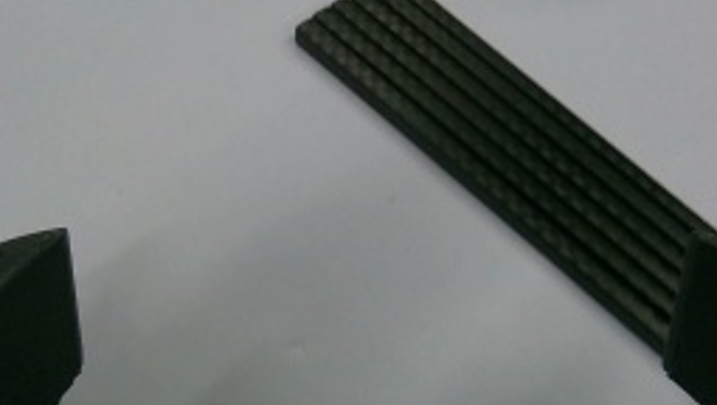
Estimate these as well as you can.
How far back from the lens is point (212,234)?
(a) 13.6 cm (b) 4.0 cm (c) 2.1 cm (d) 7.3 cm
(a) 13.6 cm

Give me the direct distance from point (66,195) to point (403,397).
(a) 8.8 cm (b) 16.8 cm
(a) 8.8 cm

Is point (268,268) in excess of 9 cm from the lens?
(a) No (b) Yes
(b) Yes

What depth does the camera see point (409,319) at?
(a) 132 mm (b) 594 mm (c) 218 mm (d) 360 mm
(a) 132 mm

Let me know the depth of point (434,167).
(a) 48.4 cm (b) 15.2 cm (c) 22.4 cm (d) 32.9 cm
(b) 15.2 cm

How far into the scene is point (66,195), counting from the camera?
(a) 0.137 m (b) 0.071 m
(a) 0.137 m

